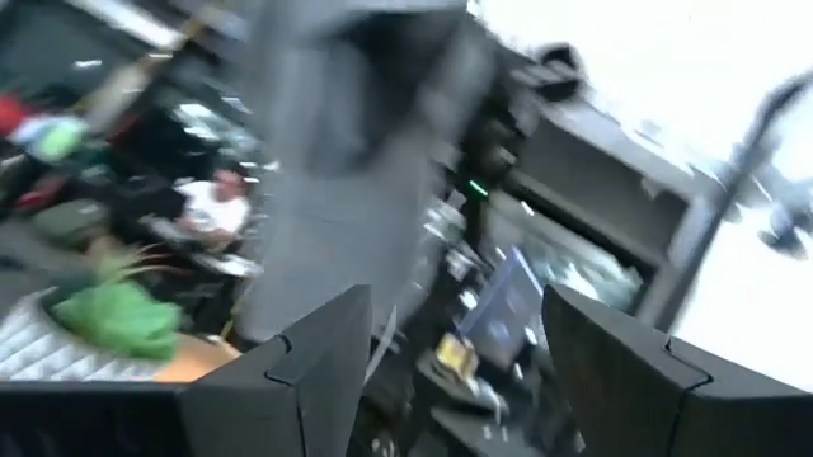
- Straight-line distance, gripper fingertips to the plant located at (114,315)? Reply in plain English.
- Straight-line range from the fingertips to the plant located at (114,315): 37.3 centimetres.
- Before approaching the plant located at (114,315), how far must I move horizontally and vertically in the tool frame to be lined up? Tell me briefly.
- It's 27.2 centimetres left and 13.6 centimetres down.
